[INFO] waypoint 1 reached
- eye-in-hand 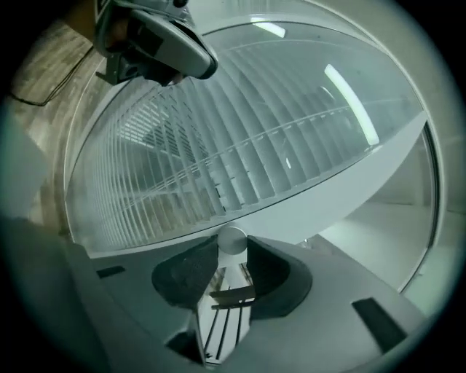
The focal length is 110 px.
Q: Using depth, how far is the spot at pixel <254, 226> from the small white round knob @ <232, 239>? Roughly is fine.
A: 1 in
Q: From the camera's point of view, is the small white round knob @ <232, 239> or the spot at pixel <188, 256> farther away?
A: the small white round knob @ <232, 239>
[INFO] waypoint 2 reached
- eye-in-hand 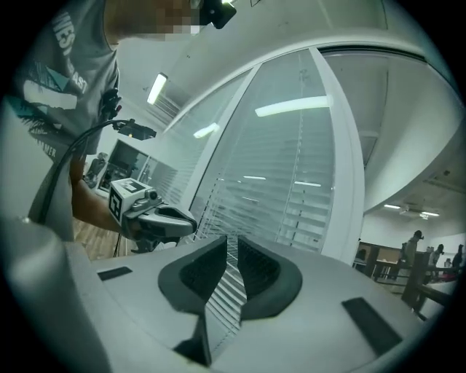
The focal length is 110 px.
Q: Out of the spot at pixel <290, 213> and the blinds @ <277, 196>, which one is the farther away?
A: the blinds @ <277, 196>
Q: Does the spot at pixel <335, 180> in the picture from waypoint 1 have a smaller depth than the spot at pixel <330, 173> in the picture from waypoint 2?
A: yes
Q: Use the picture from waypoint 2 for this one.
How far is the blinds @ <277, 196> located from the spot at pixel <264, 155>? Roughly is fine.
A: 5 in
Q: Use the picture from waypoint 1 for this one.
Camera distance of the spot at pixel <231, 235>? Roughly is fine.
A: 4 in
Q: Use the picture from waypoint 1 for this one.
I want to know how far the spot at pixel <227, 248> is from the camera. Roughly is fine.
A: 4 in
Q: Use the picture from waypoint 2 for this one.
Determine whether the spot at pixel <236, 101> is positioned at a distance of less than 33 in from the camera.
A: yes
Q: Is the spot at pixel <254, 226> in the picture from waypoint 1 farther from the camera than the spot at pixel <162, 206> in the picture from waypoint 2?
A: no
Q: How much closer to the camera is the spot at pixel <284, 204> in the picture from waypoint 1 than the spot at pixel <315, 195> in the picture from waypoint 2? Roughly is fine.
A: 3 in
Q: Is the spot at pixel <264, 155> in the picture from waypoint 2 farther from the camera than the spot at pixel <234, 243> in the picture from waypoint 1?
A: yes
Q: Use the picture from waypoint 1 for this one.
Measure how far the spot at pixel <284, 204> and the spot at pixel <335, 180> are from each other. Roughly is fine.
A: 3 in
